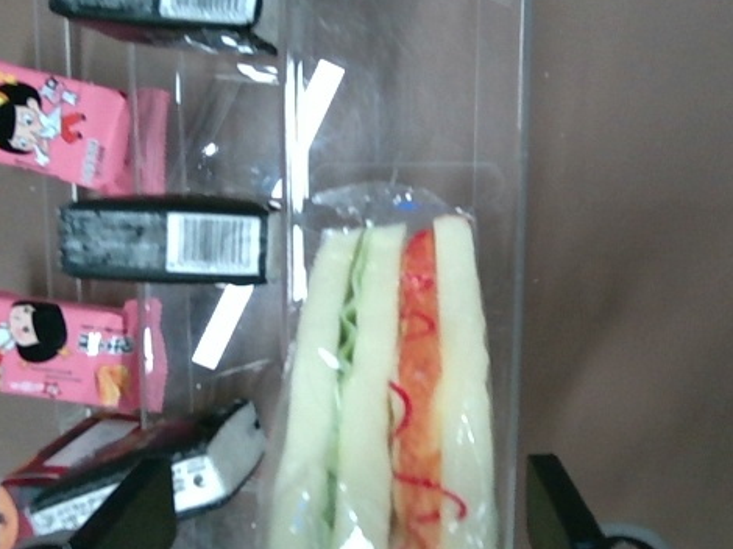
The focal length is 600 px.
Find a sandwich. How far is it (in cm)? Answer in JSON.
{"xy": [381, 526], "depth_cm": 13.1}
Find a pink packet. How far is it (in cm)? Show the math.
Pixel: (66, 351)
Edge pixels: (42, 396), (50, 301)
Span in pixels = √((50 − 42)² + (396 − 301)²) = 95 px
Real span ≈ 4.9 cm
Depth = focal length × real span / span in pixels = 600 × 4.9 / 95 = 30.9 cm
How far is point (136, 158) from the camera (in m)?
0.292
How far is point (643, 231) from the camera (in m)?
0.335
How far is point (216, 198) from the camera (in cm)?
21.3
